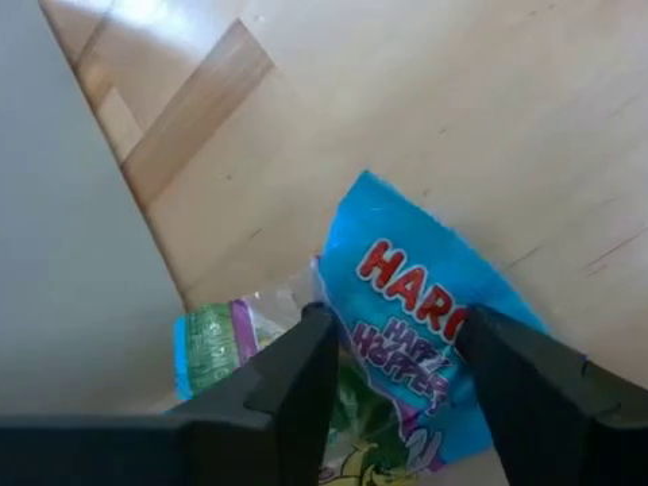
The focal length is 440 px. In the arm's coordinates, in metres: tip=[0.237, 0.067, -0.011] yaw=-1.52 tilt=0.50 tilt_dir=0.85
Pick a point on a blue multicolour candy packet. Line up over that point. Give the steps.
Blue multicolour candy packet: pixel (423, 317)
Spot straight below the gripper: (406, 323)
Offset right in the picture ≈ 0.007 m
Offset up in the picture ≈ 0.004 m
Picture right, in the arm's axes = (cos(yaw), sin(yaw)) = (cos(-1.52), sin(-1.52)) = (0.051, -0.999)
Picture up, in the arm's axes = (-sin(yaw), cos(yaw)) = (0.999, 0.051)
Move = offset right × picture right + offset up × picture up = 0.007 × (0.051, -0.999) + 0.004 × (0.999, 0.051) = (0.004, -0.007) m
Target = tip + move = (0.237, 0.067) + (0.004, -0.007) = (0.241, 0.060) m
Length of the move = √(0.004² + (-0.007)²) = 0.008 m
Already lined up (within 0.02 m)? 0.008 < 0.02, so yes
